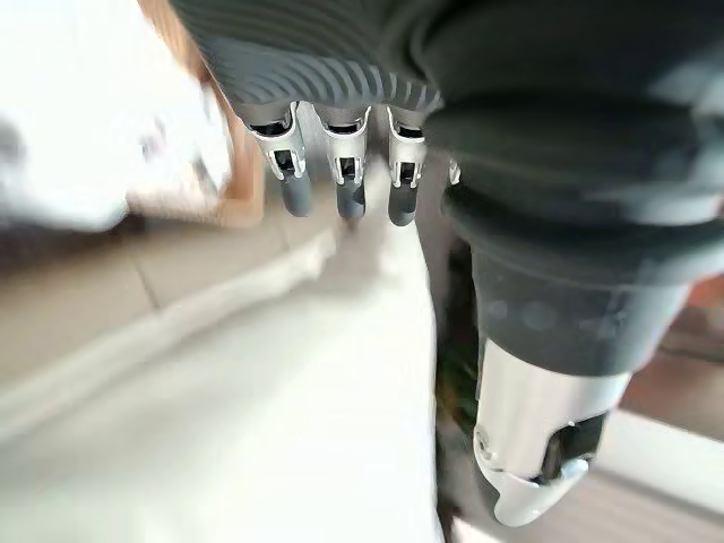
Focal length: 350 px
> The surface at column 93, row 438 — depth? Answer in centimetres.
about 30.5 centimetres
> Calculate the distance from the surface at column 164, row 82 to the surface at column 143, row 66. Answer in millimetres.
about 30 millimetres
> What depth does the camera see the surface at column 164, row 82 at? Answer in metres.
about 0.450 metres
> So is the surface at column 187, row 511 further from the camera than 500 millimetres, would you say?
no
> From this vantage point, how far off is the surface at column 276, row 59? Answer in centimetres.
about 7.4 centimetres
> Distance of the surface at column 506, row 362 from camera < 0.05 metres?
no
